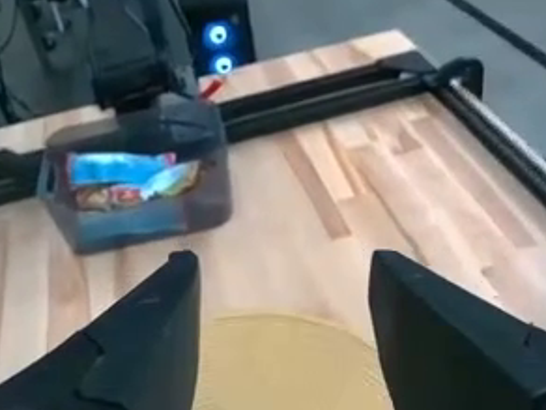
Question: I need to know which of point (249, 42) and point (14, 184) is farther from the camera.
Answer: Point (249, 42) lies farther out.

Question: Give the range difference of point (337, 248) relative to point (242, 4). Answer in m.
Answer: Something like -1.42m.

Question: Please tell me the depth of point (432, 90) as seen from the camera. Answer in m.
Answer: Roughly 0.77m.

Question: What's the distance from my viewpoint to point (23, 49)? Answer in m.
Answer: Its depth is about 2.84m.

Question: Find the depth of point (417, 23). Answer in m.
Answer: 2.78m.

